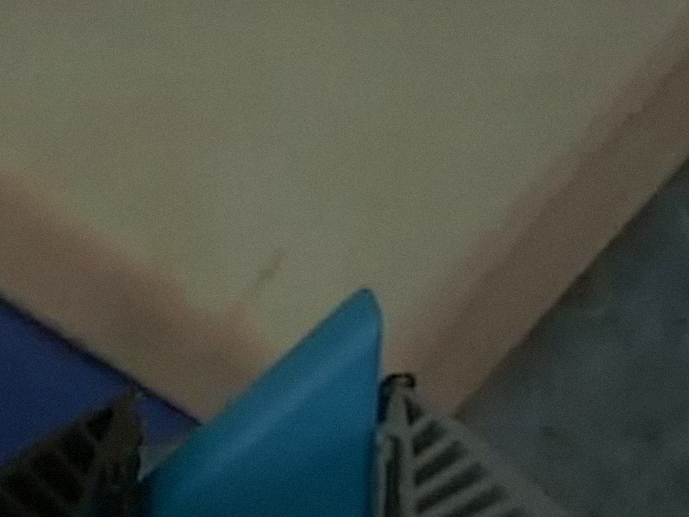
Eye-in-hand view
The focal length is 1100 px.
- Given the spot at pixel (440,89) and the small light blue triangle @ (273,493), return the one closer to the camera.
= small light blue triangle @ (273,493)
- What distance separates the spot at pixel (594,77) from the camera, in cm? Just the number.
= 14.3
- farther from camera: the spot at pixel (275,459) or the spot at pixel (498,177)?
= spot at pixel (498,177)
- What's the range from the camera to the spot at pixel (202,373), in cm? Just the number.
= 15.2
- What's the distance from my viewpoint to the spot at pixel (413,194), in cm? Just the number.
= 14.9
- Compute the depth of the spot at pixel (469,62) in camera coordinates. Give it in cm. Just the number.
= 14.3
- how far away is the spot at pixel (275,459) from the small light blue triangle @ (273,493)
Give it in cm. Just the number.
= 0.4
